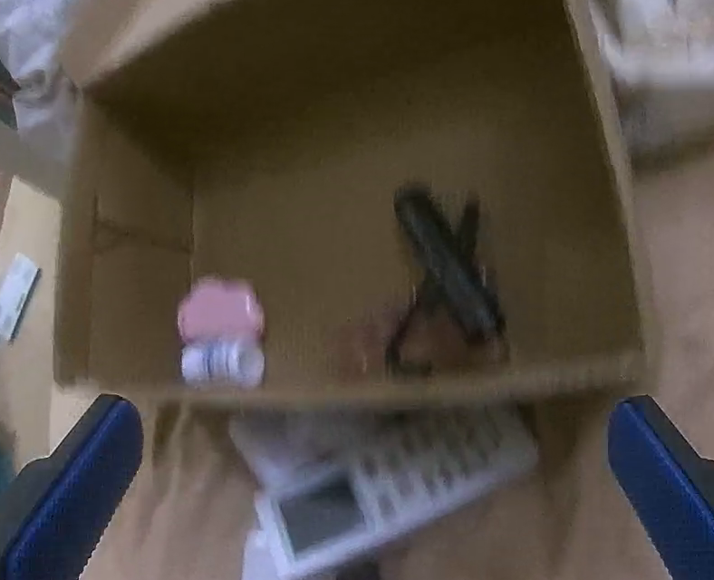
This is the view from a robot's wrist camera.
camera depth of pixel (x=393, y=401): 17 cm
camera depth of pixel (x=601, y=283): 23 cm
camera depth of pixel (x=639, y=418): 10 cm
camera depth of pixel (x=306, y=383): 30 cm
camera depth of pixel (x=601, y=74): 15 cm
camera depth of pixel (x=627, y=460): 10 cm
